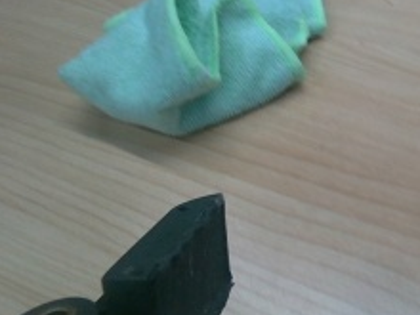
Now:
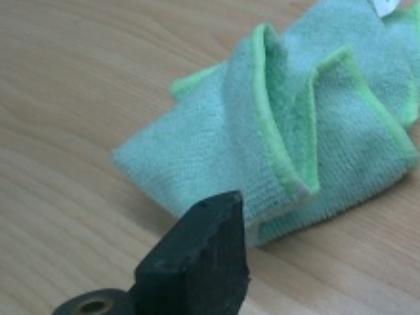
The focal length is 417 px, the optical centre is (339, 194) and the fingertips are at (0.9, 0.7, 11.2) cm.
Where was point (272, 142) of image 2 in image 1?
[181, 42]
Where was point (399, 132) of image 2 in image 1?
[287, 49]
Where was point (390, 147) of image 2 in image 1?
[279, 59]
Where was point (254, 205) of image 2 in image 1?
[171, 87]
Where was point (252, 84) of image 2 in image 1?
[165, 4]
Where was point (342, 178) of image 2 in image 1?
[244, 83]
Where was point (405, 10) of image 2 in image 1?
out of view
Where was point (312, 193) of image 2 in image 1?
[213, 78]
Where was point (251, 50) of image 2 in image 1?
out of view
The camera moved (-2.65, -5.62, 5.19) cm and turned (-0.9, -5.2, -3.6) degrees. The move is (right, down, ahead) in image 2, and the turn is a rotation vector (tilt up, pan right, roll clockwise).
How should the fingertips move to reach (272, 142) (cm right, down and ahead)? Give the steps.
In image 1: (181, 42)
Lens distortion: small
Corrected for the turn = (181, 42) rotated by (0.9, 5.2, 3.6) degrees = (232, 31)
Shift in y = 31 - 142 = -111 px
Pixels from centre = 31 - 194 = -163 px
Depth = (focal length · move down - pixels from centre · move ahead) / shift = (417 · (-5.62) - (-163) · 5.19) / (-111) = (-2343.54 - (-845.97)) / (-111) = -1497.57 / (-111) = 13.5 cm
Right of the camera = (x - centre x) · depth / focal length = (272 - 339) · 13.5 / 417 = -2.2 cm
Down from the camera = (y - centre y) · depth / focal length = (142 - 194) · 13.5 / 417 = -1.7 cm
From the fingertips = (right, down, depth) - fingertips = (-2.2, -1.7, 13.5) - (0.9, 0.7, 11.2) = (-3.1, -2.4, 2.3) cm
Would the fingertips close on that exact spot? no
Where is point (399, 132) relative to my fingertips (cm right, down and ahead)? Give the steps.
In image 1: (287, 49)
Lens distortion: small
Corrected for the turn = (287, 49) rotated by (0.9, 5.2, 3.6) degrees = (334, 41)
Shift in y = 41 - 132 = -91 px
Pixels from centre = 41 - 194 = -153 px
Depth = (focal length · move down - pixels from centre · move ahead) / shift = (417 · (-5.62) - (-153) · 5.19) / (-91) = (-2343.54 - (-794.07)) / (-91) = -1549.47 / (-91) = 17.0 cm
Right of the camera = (x - centre x) · depth / focal length = (399 - 339) · 17.0 / 417 = 2.4 cm
Down from the camera = (y - centre y) · depth / focal length = (132 - 194) · 17.0 / 417 = -2.5 cm
From the fingertips = (right, down, depth) - fingertips = (2.4, -2.5, 17.0) - (0.9, 0.7, 11.2) = (1.5, -3.2, 5.8) cm
Would the fingertips close on that exact spot? no
